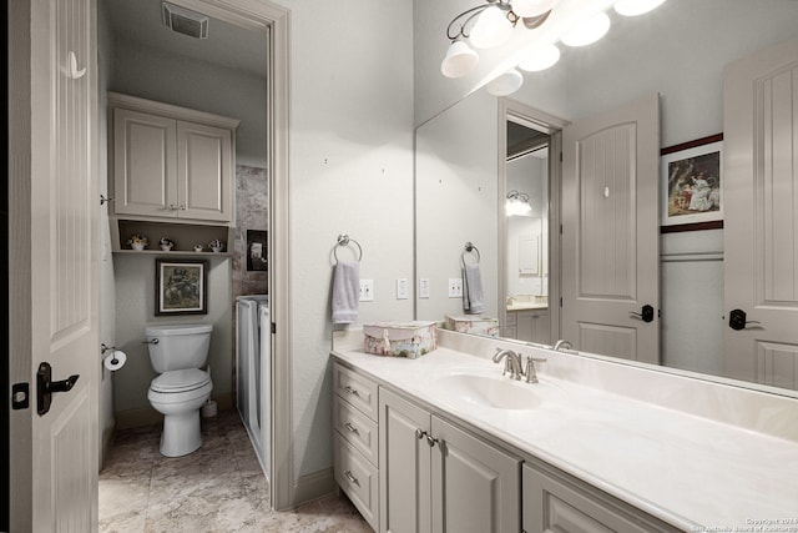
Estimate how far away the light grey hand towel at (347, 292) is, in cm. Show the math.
Edges: (347, 262), (344, 324)
True span ≈ 30.7 cm
Span in pixels = √((347 − 344)² + (324 − 262)²) = 62 px
Focal length ≈ 380 px
Depth = focal length × true span ÷ span in pixels = 380 × 30.7 ÷ 62 = 188.2 cm
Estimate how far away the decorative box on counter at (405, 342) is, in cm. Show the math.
Edges: (363, 339), (437, 339)
True span ≈ 34.8 cm
Span in pixels = 437 − 363 = 74 px
Depth = focal length × true span ÷ span in pixels = 380 × 34.8 ÷ 74 = 178.7 cm
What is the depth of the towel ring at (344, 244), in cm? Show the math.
Edges: (332, 250), (363, 250)
True span ≈ 15.8 cm
Span in pixels = 363 − 332 = 31 px
Depth = focal length × true span ÷ span in pixels = 380 × 15.8 ÷ 31 = 193.7 cm
